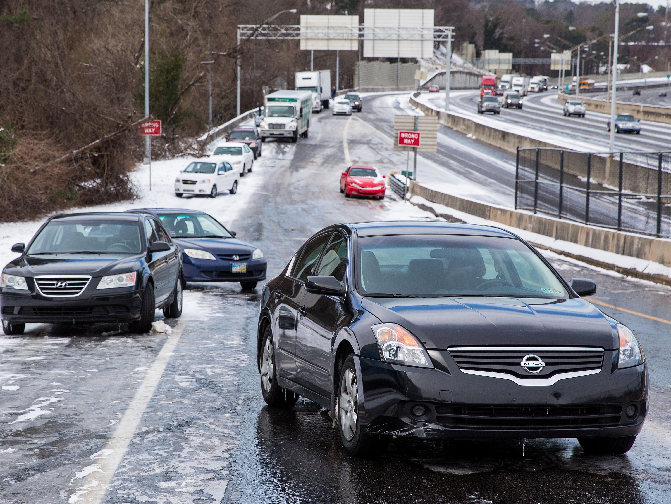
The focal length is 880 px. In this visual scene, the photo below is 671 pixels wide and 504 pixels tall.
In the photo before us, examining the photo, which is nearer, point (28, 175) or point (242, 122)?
point (28, 175)

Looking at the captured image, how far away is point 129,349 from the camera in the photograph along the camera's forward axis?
33.8 ft

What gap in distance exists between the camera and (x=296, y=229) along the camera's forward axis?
98.8 feet

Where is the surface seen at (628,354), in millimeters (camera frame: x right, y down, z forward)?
(1852, 648, 5610)

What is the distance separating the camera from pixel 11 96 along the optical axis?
97.5 ft

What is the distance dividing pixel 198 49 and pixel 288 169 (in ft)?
71.8

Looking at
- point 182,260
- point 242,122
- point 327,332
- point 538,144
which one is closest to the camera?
point 327,332

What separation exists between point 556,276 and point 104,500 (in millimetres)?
3655

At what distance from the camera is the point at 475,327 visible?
5.42 m

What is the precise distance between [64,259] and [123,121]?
22.2 m

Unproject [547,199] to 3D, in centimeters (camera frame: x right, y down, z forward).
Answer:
(615, -152, 2565)

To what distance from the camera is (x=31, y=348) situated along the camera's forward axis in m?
10.3

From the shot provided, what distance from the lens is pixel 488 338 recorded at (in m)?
5.32

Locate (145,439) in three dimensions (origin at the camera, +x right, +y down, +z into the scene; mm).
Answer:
(-1363, 1338, 6310)

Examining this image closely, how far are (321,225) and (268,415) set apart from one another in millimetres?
24779

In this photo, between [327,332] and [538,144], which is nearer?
[327,332]

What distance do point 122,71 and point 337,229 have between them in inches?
1566

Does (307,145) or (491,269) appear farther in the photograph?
(307,145)

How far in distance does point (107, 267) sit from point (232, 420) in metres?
4.90

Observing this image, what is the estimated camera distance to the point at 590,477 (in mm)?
5392

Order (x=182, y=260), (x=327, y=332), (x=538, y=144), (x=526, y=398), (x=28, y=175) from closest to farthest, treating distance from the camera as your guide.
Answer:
(x=526, y=398), (x=327, y=332), (x=182, y=260), (x=28, y=175), (x=538, y=144)

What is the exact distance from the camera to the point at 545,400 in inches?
206

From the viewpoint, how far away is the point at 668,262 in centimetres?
1748
